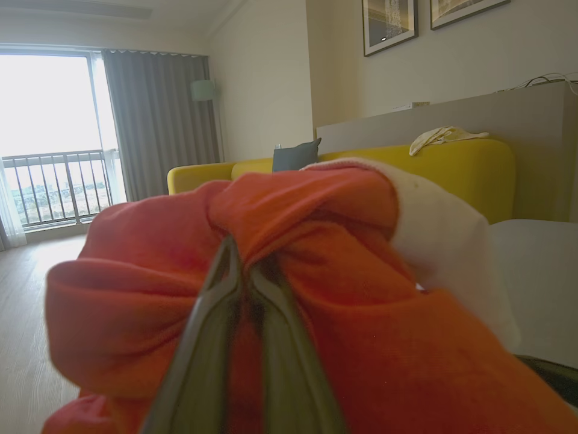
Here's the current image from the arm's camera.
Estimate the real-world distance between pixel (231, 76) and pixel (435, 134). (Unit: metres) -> Around 2.286 metres.
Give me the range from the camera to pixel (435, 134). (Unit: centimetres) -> Around 139.4 centimetres.
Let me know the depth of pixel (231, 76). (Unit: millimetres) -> Around 2966 millimetres.
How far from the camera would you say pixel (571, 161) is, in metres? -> Around 1.281 metres.
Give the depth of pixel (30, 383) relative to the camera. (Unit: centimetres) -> Around 87.1 centimetres.
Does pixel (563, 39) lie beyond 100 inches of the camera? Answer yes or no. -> No.
